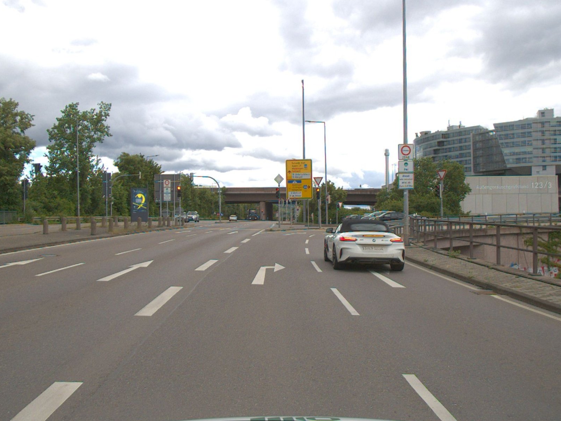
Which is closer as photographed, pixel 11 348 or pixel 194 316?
pixel 11 348

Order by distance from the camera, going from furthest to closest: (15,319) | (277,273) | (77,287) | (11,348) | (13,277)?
(277,273)
(13,277)
(77,287)
(15,319)
(11,348)

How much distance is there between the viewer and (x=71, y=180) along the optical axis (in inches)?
2660

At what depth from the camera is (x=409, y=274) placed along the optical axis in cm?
1430

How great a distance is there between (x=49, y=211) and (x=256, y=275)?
48912mm

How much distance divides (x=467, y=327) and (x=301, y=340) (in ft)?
8.06

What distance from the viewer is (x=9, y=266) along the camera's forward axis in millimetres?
14169

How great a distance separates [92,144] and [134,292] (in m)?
60.8

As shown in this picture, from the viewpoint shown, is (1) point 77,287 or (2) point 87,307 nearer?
(2) point 87,307

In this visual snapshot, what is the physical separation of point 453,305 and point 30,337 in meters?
6.60

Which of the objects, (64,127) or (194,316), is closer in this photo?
(194,316)

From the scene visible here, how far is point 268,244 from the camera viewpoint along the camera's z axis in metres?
25.5

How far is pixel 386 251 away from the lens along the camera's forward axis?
14.2 m

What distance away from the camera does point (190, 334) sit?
690 centimetres

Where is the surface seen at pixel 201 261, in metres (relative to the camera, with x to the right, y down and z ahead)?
(-2.27, 1.41, 16.29)

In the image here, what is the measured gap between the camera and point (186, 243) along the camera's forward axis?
24.9 metres

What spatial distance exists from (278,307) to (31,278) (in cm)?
600

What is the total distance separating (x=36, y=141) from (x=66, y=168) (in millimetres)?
15116

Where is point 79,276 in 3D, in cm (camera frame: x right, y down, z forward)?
(-450, 141, 1255)

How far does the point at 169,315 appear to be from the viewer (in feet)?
26.6

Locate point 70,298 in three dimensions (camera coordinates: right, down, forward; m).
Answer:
(-3.57, 1.43, 9.56)

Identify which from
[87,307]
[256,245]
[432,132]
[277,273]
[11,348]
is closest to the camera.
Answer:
[11,348]

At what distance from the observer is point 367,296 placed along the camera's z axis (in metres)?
10.4
